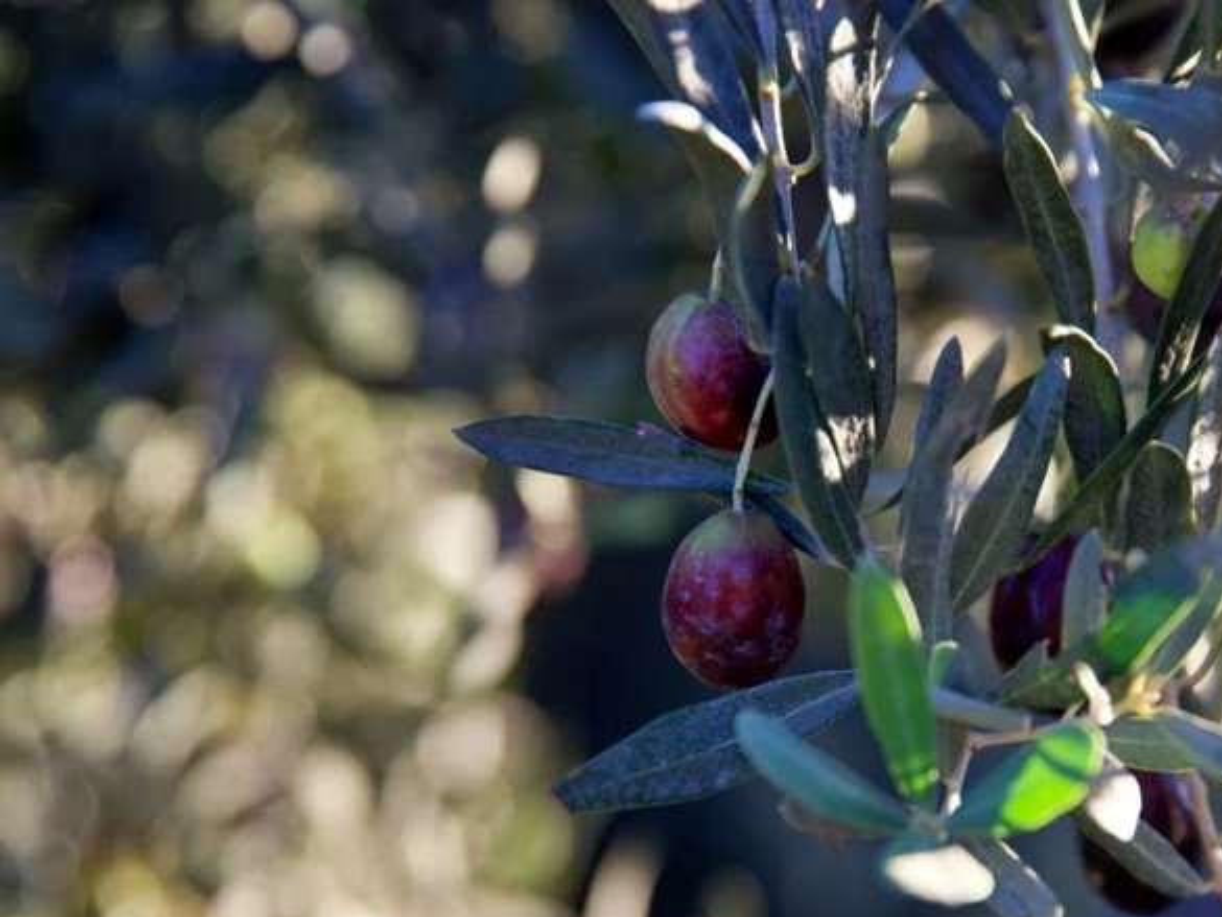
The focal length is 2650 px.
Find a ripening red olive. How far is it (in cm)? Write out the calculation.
Pixel: (734, 600)
Endpoints: (730, 688), (740, 512)
Apparent size = √((740 − 730)² + (688 − 512)²) = 176 px
Actual size ≈ 2.2 cm
Depth = focal length × actual size ÷ apparent size = 2650 × 2.2 ÷ 176 = 33.1 cm
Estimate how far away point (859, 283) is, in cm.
31.0
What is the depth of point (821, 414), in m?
0.301
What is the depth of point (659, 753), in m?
0.311
